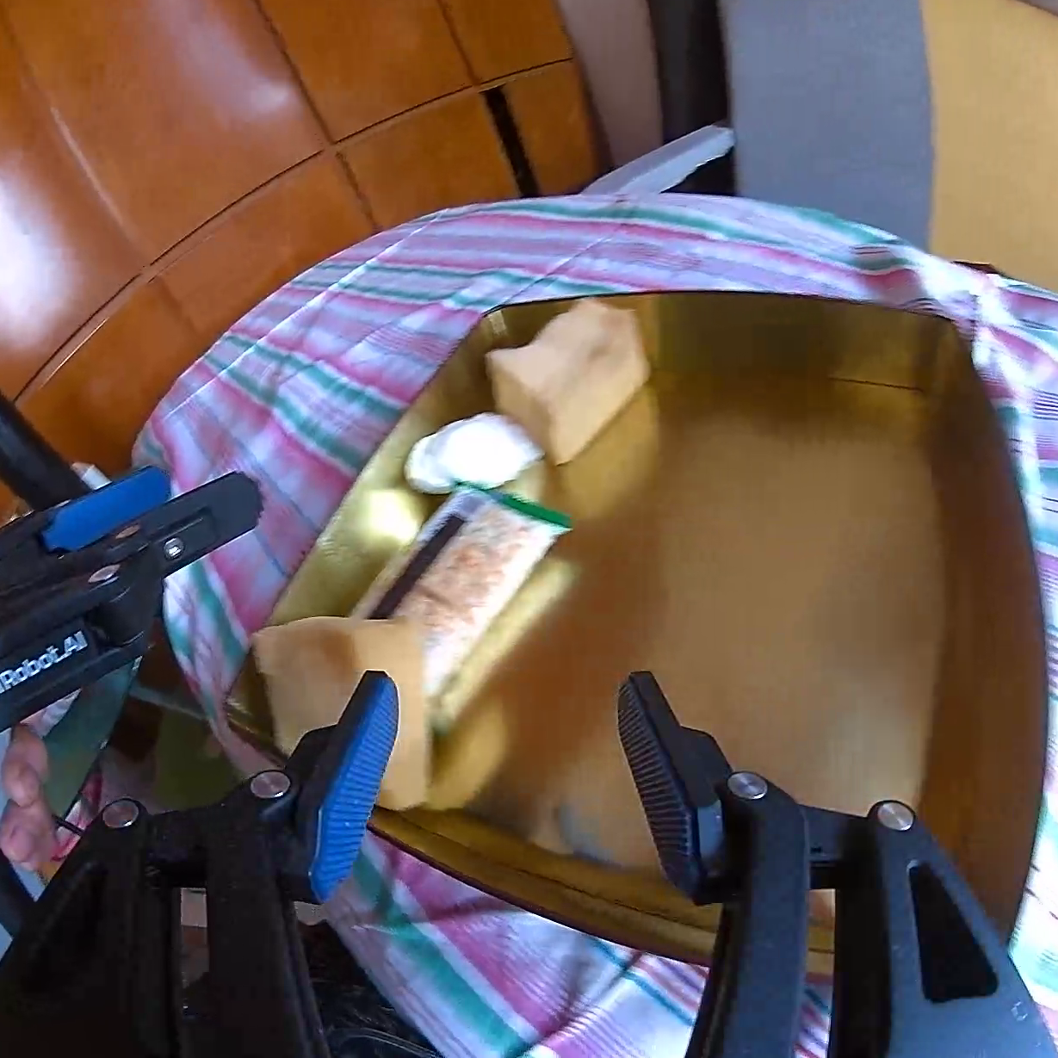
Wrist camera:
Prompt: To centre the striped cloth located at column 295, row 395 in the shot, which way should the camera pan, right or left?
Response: left

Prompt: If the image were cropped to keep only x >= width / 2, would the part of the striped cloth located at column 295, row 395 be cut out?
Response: yes

